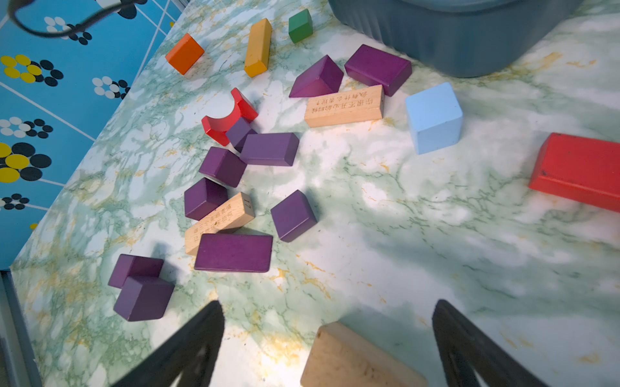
1. Suppose this photo were printed on window glass so it reads correctly from indoors. Seen from indoors, is the purple cube at (294, 216) to the right or left of the red bar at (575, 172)?
Left.
2. If you cut out the red bar and the purple cube at (294, 216) and pasted them in a row reversing their left-to-right order, which would be leftmost, the red bar or the purple cube at (294, 216)?
The red bar.
